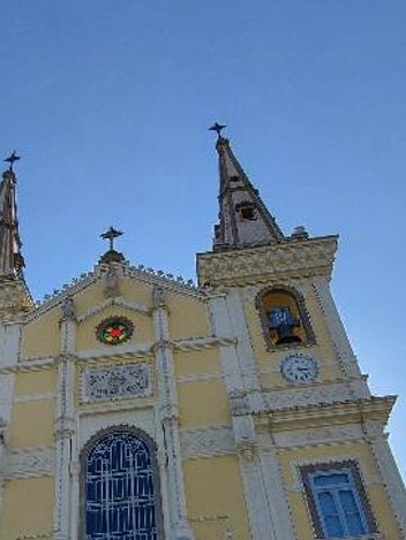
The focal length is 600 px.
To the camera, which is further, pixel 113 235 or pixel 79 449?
pixel 113 235

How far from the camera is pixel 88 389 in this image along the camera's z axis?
18434mm

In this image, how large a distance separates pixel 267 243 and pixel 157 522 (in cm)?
1117

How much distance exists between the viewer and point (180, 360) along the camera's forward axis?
19.0m

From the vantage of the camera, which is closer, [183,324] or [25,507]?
[25,507]

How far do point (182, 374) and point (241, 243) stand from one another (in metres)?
7.15

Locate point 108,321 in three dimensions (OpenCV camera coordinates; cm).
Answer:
(-334, 189, 2093)

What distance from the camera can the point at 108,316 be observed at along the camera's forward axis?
69.3ft

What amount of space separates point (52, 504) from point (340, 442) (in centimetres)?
818

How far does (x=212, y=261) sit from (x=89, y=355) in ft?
18.6

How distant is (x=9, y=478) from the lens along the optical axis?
15.9 meters

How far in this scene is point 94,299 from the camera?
2179cm

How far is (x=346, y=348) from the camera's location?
62.0ft

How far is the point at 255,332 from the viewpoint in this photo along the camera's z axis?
19816 mm

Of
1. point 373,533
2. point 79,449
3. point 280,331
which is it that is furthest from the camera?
point 280,331

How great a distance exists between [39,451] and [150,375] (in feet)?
13.8

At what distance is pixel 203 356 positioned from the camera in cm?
1910

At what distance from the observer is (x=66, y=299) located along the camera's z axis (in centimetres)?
2105

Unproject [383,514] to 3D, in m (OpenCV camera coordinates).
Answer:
(4.60, 6.21, 14.59)

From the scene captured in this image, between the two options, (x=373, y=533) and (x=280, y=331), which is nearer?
(x=373, y=533)

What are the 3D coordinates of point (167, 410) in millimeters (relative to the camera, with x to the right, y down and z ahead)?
(-1039, 4160, 17087)

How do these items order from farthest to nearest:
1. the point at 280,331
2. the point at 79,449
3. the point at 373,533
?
the point at 280,331
the point at 79,449
the point at 373,533

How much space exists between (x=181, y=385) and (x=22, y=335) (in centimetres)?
624
